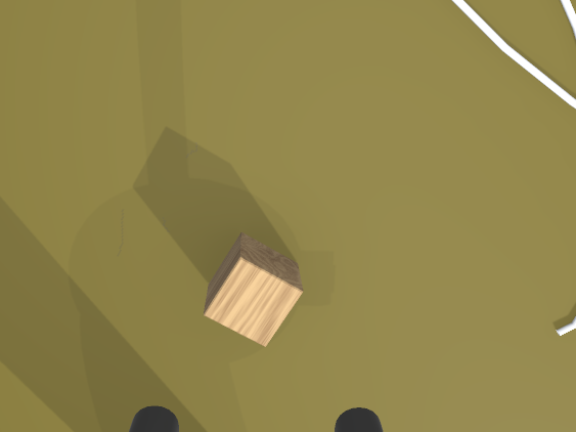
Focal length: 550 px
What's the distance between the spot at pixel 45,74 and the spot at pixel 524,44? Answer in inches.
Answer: Going straight from the spot at pixel 45,74 to the spot at pixel 524,44 covers 8.1 inches.
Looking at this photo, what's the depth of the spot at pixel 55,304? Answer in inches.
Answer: The range from the camera to the spot at pixel 55,304 is 10.5 inches.
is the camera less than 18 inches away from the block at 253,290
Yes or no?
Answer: Yes.
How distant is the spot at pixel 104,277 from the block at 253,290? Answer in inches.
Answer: Taking depth into account, the block at 253,290 and the spot at pixel 104,277 are 3.1 inches apart.
